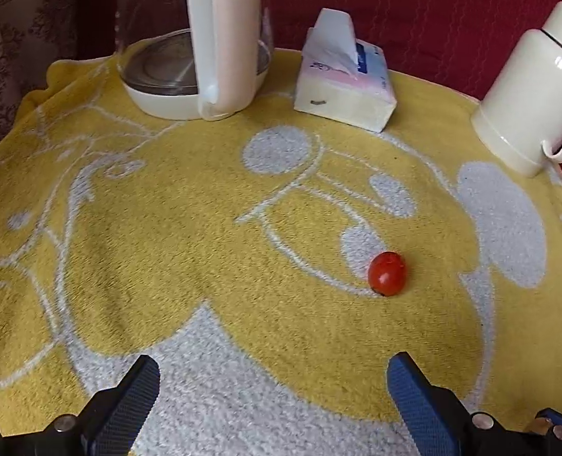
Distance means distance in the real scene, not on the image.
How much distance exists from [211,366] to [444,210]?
221mm

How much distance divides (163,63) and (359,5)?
59.6cm

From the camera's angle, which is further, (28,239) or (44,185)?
(44,185)

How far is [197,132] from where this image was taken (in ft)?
0.849

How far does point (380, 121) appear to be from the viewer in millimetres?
286

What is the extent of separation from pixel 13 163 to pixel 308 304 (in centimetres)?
28.1

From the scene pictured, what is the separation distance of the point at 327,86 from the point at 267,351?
0.746 ft

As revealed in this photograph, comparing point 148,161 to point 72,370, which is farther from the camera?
point 148,161

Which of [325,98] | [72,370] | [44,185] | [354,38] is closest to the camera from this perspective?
[72,370]

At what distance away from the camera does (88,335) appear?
0.495 ft

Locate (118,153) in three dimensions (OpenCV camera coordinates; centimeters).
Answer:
(-13.2, -6.5, 23.1)

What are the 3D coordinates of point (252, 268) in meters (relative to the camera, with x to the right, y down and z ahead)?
(-0.018, 0.025, 0.194)

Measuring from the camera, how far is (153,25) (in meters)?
0.217

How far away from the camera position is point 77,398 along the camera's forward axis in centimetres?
13.1

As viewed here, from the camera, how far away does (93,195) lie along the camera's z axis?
0.651 ft

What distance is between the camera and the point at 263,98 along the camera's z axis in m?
0.296

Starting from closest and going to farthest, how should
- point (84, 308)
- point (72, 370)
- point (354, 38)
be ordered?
point (72, 370) → point (84, 308) → point (354, 38)

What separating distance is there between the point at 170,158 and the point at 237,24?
0.118 meters

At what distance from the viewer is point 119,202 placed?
0.202 meters

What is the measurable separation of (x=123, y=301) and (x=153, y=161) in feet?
0.375

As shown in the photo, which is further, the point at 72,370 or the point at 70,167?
the point at 70,167

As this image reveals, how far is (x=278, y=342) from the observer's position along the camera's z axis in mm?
171

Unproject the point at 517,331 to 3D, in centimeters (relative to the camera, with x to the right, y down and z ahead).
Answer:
(19.7, 7.7, 19.6)
